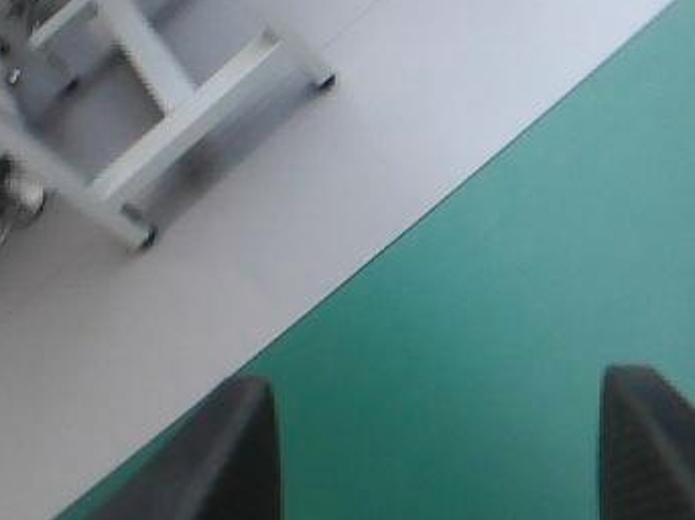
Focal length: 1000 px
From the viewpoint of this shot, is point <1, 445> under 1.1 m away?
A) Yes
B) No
B
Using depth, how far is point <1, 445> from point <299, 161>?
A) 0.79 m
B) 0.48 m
A
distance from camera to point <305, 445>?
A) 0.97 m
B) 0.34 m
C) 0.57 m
C
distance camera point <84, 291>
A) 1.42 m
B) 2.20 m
B
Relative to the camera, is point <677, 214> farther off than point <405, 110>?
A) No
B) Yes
A
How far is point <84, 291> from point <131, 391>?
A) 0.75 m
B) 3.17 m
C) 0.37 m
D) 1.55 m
C
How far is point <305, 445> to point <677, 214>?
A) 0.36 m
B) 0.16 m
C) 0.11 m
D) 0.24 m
D
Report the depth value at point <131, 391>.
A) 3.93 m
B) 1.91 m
B
